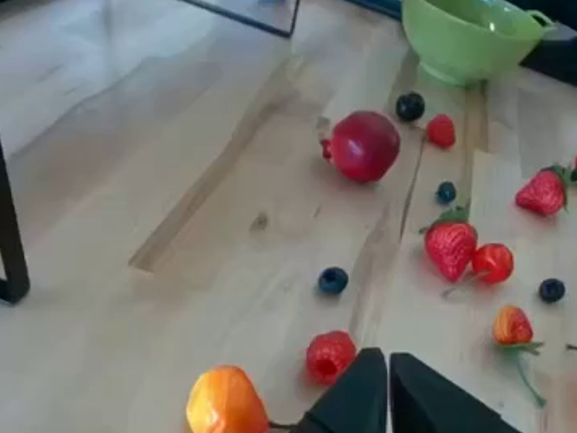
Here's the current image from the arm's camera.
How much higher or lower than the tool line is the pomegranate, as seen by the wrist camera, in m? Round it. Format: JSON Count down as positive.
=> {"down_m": -0.02}
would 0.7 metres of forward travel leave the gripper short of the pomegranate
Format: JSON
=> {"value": false}
